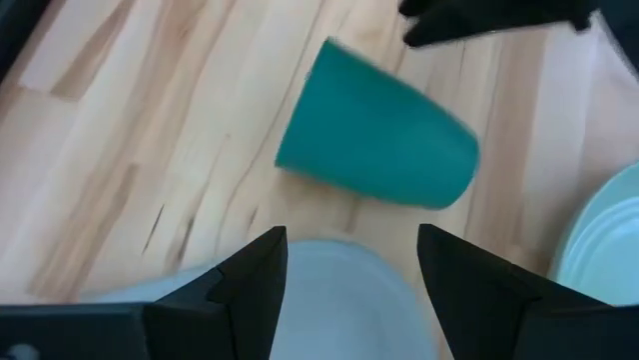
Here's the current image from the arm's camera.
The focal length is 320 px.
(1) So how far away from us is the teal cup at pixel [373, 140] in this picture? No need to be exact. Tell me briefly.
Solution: 158 mm or so.
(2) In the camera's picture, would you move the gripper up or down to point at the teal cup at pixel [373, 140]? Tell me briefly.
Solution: In the picture, up.
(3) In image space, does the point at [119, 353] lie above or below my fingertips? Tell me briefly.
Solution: The point at [119, 353] appears below the fingertips in the photo.
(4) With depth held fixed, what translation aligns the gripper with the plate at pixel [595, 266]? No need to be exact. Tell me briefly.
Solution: Just 178 mm right and 73 mm down.
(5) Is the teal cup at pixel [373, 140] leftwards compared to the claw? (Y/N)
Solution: N.
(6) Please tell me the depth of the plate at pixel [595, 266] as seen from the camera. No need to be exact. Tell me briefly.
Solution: 220 mm, roughly.
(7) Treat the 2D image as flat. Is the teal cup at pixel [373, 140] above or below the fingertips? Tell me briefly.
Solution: The teal cup at pixel [373, 140] appears above the fingertips in the 2D image.
